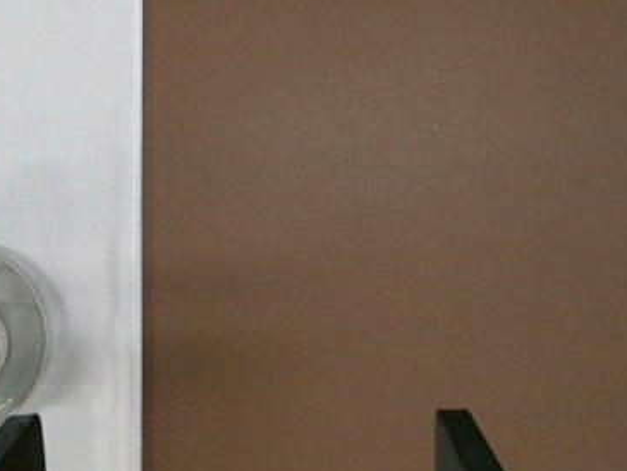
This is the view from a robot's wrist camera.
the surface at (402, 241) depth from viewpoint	0.65 meters
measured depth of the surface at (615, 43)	0.65 meters
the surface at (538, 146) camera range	0.65 meters
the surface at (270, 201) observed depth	0.64 meters
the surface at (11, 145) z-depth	0.63 meters
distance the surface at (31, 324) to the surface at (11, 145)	0.17 meters
